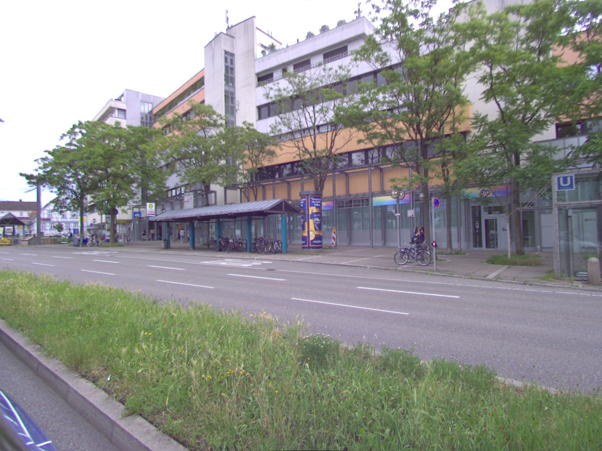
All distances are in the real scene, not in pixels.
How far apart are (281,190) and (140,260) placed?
17.0 meters

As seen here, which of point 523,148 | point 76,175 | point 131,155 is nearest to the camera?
point 523,148

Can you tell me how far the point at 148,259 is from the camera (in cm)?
2588

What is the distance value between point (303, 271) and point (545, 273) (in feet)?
31.5

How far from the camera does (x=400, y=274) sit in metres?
15.4

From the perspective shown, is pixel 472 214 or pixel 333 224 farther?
pixel 333 224

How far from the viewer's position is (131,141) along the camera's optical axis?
37.9 metres

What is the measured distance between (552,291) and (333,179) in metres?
22.1

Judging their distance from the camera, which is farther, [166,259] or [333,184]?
[333,184]

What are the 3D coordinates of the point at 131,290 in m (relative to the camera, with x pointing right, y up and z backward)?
(-4.68, -1.75, -10.54)

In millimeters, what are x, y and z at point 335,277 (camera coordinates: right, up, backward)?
(1368, -1978, -14591)

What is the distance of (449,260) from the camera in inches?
787

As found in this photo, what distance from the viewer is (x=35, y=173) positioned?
35866mm

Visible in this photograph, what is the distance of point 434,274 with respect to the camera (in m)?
14.8

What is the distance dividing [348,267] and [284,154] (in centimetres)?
2188

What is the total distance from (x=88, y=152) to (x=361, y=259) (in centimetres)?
2886

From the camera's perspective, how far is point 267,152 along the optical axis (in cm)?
3400

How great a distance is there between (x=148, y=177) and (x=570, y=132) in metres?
38.2

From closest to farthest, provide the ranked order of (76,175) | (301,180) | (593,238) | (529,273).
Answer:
(529,273) → (593,238) → (301,180) → (76,175)

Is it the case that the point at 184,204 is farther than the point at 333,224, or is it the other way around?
the point at 184,204

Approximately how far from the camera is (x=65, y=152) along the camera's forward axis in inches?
1418

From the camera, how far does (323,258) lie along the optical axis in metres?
22.6

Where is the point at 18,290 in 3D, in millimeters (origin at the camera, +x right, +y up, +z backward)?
(-5369, -1209, -7308)
